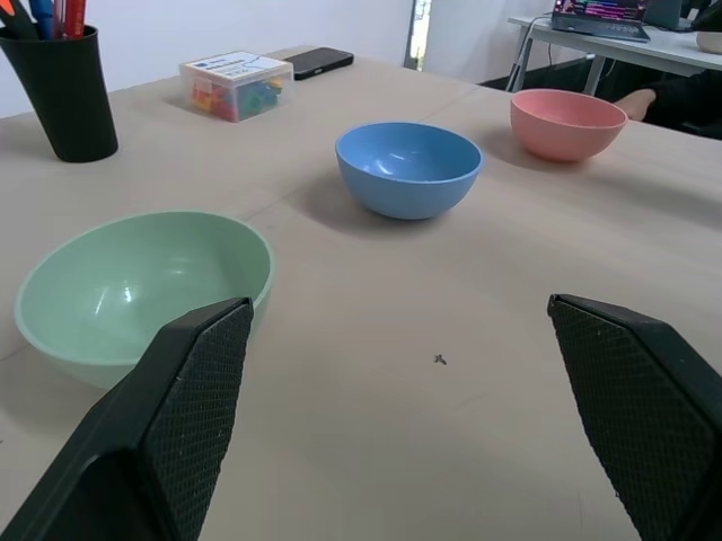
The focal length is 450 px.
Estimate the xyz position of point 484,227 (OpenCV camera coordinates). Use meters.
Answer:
(0.111, -0.043, 0.402)

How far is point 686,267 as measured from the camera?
366 mm

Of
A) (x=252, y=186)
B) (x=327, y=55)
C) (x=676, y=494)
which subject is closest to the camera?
(x=676, y=494)

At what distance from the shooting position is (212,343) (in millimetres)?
78

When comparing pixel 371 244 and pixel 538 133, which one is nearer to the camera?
pixel 371 244

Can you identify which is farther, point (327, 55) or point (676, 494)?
point (327, 55)

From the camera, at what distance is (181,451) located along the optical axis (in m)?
0.07

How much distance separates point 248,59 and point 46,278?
47.8 cm

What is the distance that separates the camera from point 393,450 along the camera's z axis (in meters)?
0.23

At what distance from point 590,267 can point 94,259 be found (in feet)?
1.22

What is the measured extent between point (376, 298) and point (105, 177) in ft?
1.06

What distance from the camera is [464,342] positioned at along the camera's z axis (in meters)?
0.29

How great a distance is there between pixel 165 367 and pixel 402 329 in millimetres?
240

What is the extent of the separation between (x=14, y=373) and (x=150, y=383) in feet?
0.84

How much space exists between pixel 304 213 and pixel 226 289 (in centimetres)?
12.9

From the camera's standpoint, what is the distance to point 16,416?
0.23 meters

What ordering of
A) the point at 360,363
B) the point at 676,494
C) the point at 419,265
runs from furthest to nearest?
1. the point at 419,265
2. the point at 360,363
3. the point at 676,494

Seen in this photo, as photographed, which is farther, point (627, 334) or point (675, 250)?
point (675, 250)

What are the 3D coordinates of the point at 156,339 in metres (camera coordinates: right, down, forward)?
(-0.034, 0.011, 0.074)

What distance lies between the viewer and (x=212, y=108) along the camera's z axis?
0.59 meters

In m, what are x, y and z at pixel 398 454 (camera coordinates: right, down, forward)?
(0.019, 0.093, 0.229)

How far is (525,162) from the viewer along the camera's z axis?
0.52 metres

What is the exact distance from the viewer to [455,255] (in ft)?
1.20
